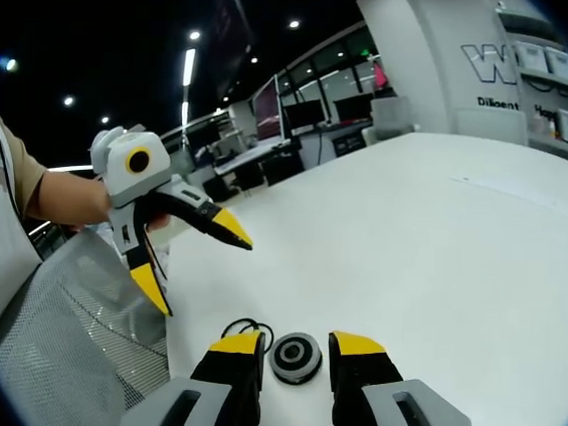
Along the viewing direction, how far away is the small round metal wheel near [295, 358]?
A. 0.580 meters
B. 0.219 meters
C. 0.135 meters
D. 0.357 meters
C.
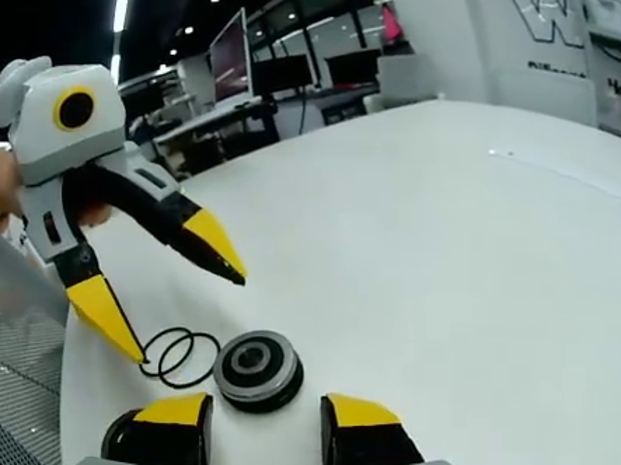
Along the viewing direction, how far away is the point at [194, 150]?
A. 3.023 meters
B. 1.741 meters
A.
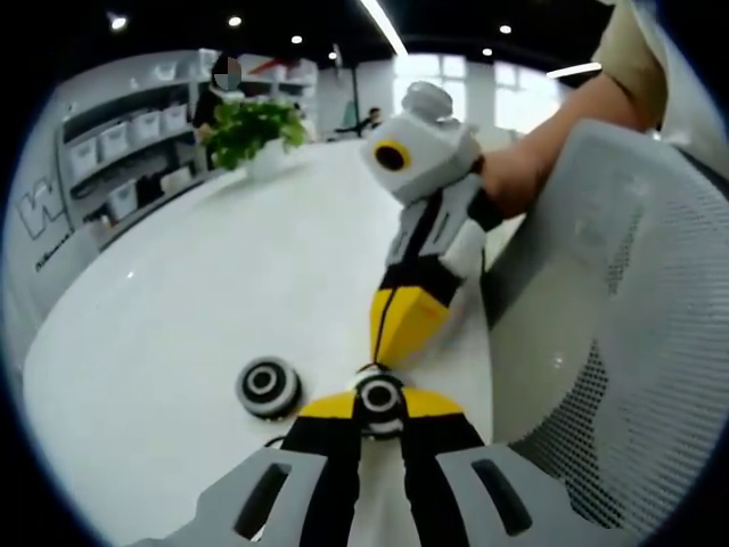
Along the viewing direction, how far away is the point at [518, 245]?
A. 0.199 meters
B. 0.125 meters
C. 0.079 meters
D. 0.316 meters
A.
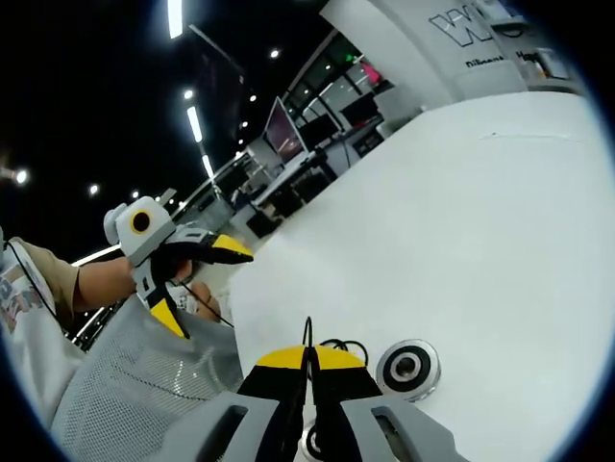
Along the viewing direction, how far away is the point at [214, 329]?
A. 0.304 meters
B. 0.167 meters
A.
